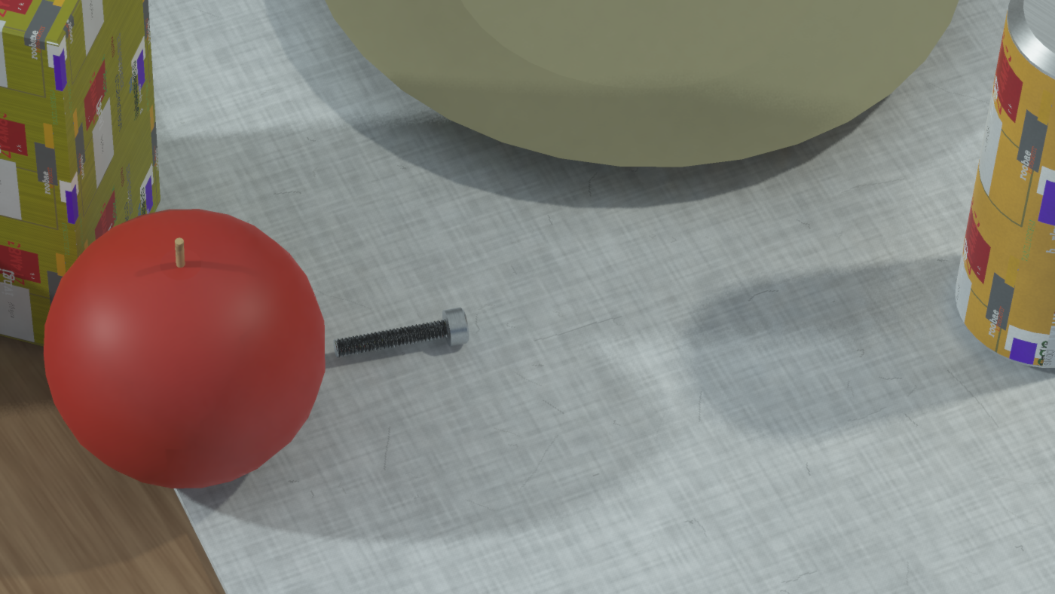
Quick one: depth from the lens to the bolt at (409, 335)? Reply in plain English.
The photo places the bolt at (409, 335) at a depth of 116.6 cm.
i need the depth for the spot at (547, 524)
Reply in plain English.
The spot at (547, 524) is at a depth of 113.1 cm.
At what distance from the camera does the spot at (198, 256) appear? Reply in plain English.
The range from the camera to the spot at (198, 256) is 109.3 cm.
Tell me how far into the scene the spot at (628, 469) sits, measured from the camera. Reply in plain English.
Relative to the camera, the spot at (628, 469) sits at a depth of 114.5 cm.
